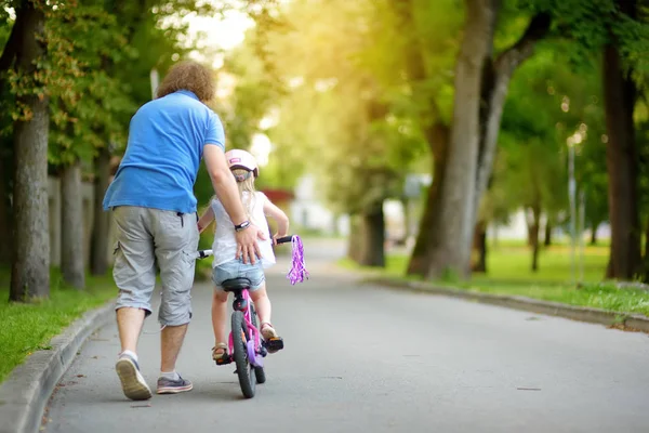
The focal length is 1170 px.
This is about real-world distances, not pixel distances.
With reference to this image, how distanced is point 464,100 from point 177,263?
715 inches

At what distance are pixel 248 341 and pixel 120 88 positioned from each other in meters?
16.1

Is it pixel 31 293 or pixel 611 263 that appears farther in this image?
pixel 611 263

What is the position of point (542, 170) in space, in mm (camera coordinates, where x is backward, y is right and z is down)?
(-39719, 7420, -1565)

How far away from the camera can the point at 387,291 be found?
25.0 m

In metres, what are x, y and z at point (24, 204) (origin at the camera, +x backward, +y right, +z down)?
(-15.89, -4.09, -0.17)

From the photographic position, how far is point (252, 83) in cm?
3697

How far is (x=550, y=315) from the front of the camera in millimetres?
15656

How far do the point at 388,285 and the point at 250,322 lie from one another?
21256 mm

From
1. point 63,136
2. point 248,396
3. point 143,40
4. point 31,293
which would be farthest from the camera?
point 143,40

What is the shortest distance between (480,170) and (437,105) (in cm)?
532

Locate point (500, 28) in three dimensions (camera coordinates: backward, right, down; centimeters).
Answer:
(-2748, 414, -442)

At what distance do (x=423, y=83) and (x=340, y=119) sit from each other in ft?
47.0

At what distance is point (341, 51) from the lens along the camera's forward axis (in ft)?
124

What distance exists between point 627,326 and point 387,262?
44.7m

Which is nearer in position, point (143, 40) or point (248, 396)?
point (248, 396)

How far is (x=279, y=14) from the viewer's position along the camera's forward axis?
80.8 feet

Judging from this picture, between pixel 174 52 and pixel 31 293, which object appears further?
pixel 174 52

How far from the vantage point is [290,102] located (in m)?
45.6

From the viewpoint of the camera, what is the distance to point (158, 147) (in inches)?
293

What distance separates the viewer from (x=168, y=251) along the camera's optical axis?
7418 mm

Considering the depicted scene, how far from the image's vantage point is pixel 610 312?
1354 cm

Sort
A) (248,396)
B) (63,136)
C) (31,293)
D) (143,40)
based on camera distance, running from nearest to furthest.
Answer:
(248,396) < (31,293) < (63,136) < (143,40)
